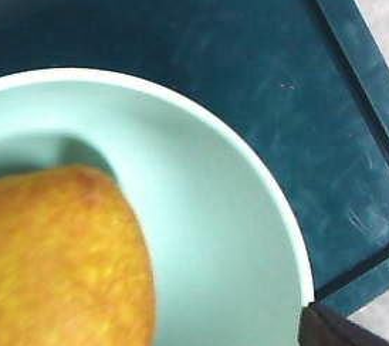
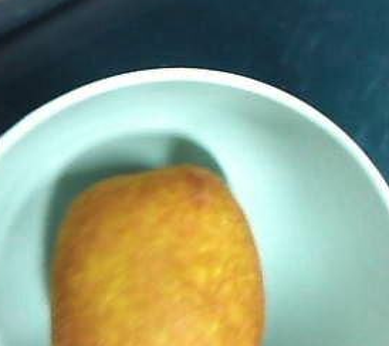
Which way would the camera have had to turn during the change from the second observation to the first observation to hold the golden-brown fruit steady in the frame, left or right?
left

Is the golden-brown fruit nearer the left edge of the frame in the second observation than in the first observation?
no

